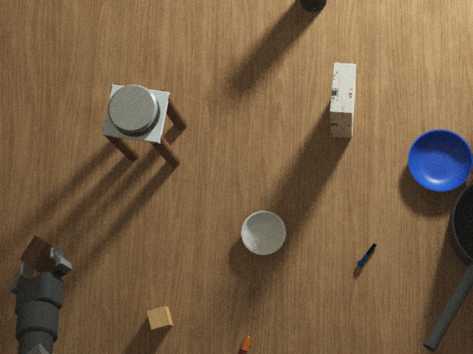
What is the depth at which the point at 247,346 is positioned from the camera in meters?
1.695

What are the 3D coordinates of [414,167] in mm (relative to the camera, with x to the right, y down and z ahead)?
(325, -17, 1726)

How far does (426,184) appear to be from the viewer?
5.616 ft

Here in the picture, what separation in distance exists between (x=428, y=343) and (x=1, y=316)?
0.786 m

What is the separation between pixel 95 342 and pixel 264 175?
1.440ft

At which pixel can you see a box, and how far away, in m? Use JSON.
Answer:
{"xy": [342, 99], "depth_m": 1.604}

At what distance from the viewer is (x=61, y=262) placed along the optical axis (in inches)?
63.95

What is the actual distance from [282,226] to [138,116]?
0.344m

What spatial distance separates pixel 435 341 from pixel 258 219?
1.294 feet

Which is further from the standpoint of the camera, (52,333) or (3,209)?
(3,209)

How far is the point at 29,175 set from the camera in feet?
5.977

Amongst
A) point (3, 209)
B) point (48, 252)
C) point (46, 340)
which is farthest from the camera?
point (3, 209)

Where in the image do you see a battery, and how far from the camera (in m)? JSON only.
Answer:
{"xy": [245, 345], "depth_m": 1.695}

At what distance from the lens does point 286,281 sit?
5.657ft

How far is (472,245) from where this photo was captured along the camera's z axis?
169.5cm

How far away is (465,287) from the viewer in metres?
1.584

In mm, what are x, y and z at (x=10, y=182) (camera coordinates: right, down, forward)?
(-435, 11, 1824)

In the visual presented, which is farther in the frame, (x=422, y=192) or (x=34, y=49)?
(x=34, y=49)

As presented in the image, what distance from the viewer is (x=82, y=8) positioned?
74.03 inches
